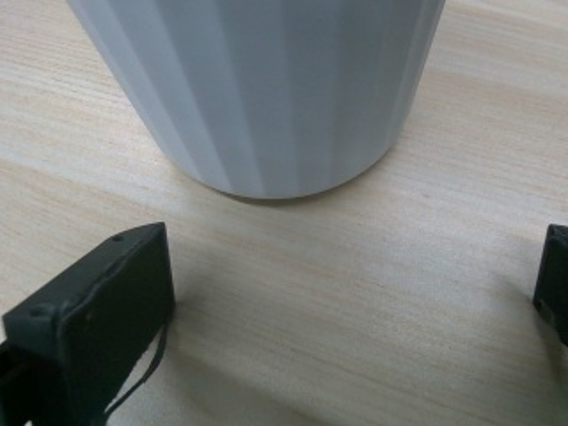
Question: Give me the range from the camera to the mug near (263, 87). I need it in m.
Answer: Roughly 0.071 m from the viewpoint.

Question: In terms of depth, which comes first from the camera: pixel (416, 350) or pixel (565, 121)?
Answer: Should be pixel (416, 350).

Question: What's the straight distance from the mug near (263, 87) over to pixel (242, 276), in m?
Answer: 0.052 m

